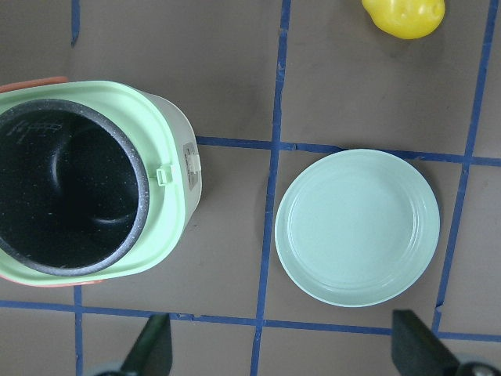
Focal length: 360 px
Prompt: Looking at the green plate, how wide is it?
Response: 0.203 m

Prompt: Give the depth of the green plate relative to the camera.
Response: 0.459 m

